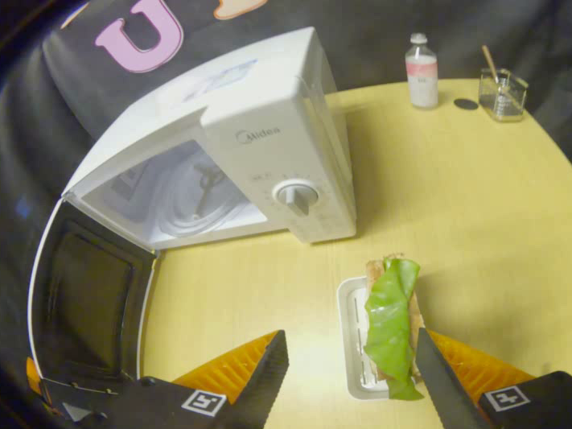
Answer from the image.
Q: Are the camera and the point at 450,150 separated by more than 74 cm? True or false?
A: false
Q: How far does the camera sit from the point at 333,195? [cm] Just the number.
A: 25.6
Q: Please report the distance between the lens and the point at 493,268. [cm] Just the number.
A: 23.4
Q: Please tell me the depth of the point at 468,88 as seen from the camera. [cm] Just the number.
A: 43.3
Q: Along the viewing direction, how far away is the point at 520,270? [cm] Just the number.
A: 21.4
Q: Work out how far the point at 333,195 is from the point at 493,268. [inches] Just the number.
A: 8.8
